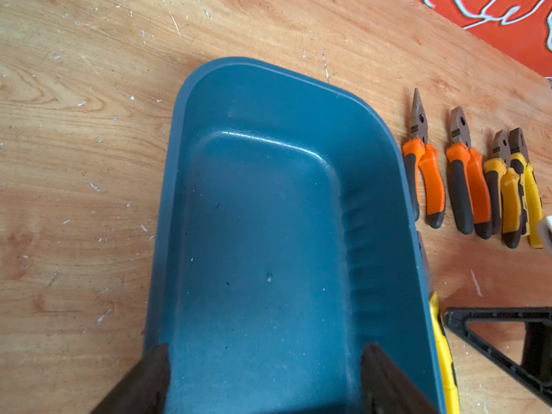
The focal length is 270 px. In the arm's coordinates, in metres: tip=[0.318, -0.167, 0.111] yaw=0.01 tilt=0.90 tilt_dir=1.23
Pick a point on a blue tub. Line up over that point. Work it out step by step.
Blue tub: pixel (288, 280)
Going straight down, the gripper lands at: (203, 337)
Gap right in the image ≈ 0.061 m
Gap up in the image ≈ 0.036 m
Image right, in the arm's axes = (cos(yaw), sin(yaw)) = (cos(0.01), sin(0.01)) = (1.000, 0.010)
Image up, in the arm's axes = (-sin(yaw), cos(yaw)) = (-0.010, 1.000)
Move = gap right × image right + gap up × image up = 0.061 × (1.000, 0.010) + 0.036 × (-0.010, 1.000) = (0.061, 0.037) m
New position = tip + move = (0.318, -0.167) + (0.061, 0.037) = (0.379, -0.130) m
Distance to move = √(0.061² + 0.037²) = 0.071 m
Lined up before the move (within 0.02 m)? 0.071 ≥ 0.02, so no
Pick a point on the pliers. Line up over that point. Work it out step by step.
Pliers: pixel (420, 154)
Going straight down, the gripper lands at: (203, 337)
Gap right in the image ≈ 0.219 m
Gap up in the image ≈ 0.165 m
Image right, in the arm's axes = (cos(yaw), sin(yaw)) = (cos(0.01), sin(0.01)) = (1.000, 0.010)
Image up, in the arm's axes = (-sin(yaw), cos(yaw)) = (-0.010, 1.000)
Move = gap right × image right + gap up × image up = 0.219 × (1.000, 0.010) + 0.165 × (-0.010, 1.000) = (0.217, 0.167) m
New position = tip + move = (0.318, -0.167) + (0.217, 0.167) = (0.535, 0.000) m
Distance to move = √(0.217² + 0.167²) = 0.274 m
Lined up before the move (within 0.02 m)? 0.274 ≥ 0.02, so no
